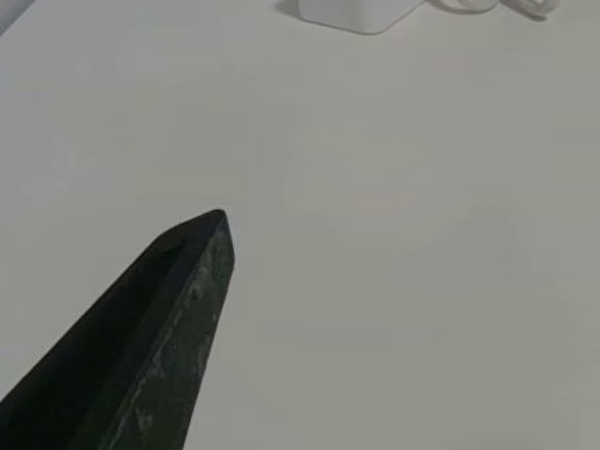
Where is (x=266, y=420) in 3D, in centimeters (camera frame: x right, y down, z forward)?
(-0.8, 5.4, 23.5)

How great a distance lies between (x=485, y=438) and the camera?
21.8 cm

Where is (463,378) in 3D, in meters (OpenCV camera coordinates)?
(0.047, 0.044, 0.235)

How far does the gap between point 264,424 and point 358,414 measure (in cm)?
2.6

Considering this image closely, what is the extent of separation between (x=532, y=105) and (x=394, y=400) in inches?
6.56

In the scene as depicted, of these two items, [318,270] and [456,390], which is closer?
[456,390]

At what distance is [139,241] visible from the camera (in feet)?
1.014

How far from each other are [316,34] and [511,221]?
6.86 inches

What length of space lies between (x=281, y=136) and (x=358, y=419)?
0.501ft

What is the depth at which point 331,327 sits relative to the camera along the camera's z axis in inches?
10.24

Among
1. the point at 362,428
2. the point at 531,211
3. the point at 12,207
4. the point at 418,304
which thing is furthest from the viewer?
the point at 12,207

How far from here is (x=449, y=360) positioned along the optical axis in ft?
0.791

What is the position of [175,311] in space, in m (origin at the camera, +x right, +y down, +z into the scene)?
(-0.014, 0.010, 0.101)

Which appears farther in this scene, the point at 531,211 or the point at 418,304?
the point at 531,211

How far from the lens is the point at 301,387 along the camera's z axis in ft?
0.796

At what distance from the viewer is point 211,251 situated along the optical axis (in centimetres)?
11.5

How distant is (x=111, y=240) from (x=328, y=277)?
0.083 m

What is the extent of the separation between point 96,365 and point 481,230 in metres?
0.211

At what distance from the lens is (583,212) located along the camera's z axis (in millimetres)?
286

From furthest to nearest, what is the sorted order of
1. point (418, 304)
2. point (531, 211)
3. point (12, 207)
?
point (12, 207) > point (531, 211) > point (418, 304)

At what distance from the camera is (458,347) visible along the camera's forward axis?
0.245 metres

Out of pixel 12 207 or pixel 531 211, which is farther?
pixel 12 207

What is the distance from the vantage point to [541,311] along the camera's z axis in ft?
0.821
